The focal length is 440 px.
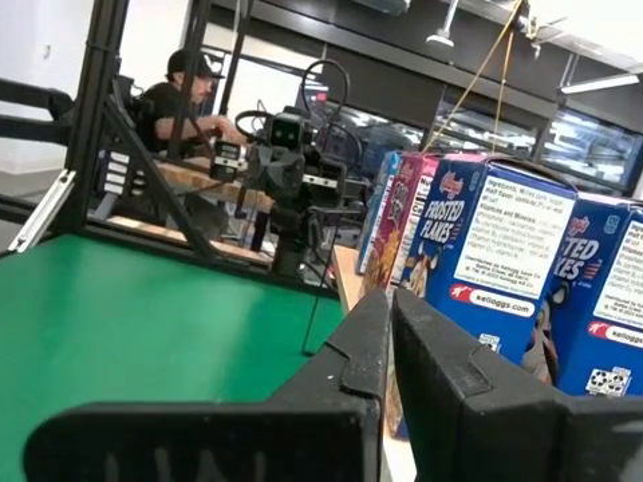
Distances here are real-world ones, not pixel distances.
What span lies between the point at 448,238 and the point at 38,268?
573 millimetres

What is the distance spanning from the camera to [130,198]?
32.26 inches

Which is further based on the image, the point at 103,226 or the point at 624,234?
the point at 103,226

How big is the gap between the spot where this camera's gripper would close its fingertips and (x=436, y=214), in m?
0.11

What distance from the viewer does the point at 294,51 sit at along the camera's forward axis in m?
3.52

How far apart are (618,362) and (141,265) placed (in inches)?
24.96

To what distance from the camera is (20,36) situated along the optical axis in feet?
10.64

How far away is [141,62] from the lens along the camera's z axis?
332.0 cm

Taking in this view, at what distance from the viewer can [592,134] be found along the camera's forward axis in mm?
3947

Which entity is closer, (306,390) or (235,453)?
(235,453)

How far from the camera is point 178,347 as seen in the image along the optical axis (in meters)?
0.48

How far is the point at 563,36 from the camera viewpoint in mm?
3703

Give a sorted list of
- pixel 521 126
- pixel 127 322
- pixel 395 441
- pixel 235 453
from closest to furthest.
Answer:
pixel 235 453 → pixel 395 441 → pixel 127 322 → pixel 521 126

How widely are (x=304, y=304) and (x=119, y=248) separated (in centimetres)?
31.1

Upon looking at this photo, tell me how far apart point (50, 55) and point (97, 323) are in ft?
12.28

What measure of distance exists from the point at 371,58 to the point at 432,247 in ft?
12.04

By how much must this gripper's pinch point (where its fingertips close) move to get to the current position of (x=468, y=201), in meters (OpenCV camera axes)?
(0.041, -0.034, 0.066)

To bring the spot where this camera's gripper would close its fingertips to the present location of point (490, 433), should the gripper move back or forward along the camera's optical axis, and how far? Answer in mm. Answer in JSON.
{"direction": "back", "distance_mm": 60}

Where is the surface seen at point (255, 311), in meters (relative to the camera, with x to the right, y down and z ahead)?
(-0.090, 0.097, 0.613)

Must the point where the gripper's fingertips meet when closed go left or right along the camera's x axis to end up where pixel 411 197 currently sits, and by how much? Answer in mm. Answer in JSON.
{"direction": "right", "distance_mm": 40}

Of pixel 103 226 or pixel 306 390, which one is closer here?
pixel 306 390

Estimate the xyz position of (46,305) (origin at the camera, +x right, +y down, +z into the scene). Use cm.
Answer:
(-29.8, 7.1, 49.5)

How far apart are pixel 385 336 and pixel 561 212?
0.13m

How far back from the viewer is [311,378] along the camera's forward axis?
65mm

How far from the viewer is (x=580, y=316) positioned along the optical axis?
0.614 feet

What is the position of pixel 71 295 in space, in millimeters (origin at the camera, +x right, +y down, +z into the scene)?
(-290, 63, 530)

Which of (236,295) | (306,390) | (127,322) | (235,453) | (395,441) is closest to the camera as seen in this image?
(235,453)
